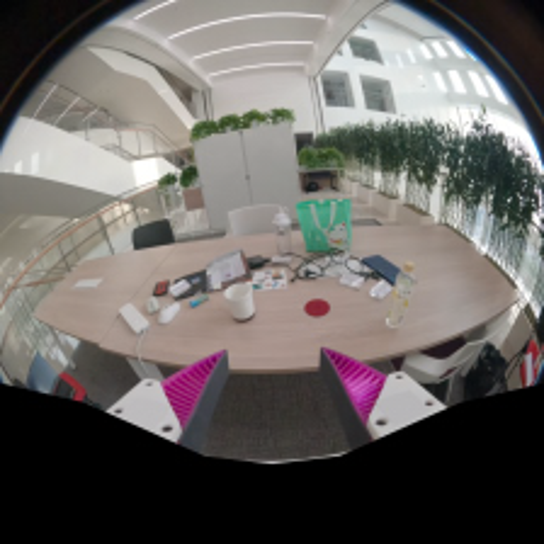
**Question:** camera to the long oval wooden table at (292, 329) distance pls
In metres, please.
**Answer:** 0.660 m.

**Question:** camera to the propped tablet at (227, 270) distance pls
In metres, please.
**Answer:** 0.988 m.

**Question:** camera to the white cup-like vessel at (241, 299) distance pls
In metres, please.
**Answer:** 0.662 m.

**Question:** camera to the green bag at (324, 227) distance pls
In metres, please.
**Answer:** 0.992 m.

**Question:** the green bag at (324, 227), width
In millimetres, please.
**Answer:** 253 mm.

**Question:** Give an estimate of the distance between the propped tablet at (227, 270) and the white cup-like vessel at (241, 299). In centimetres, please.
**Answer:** 35.9 cm.

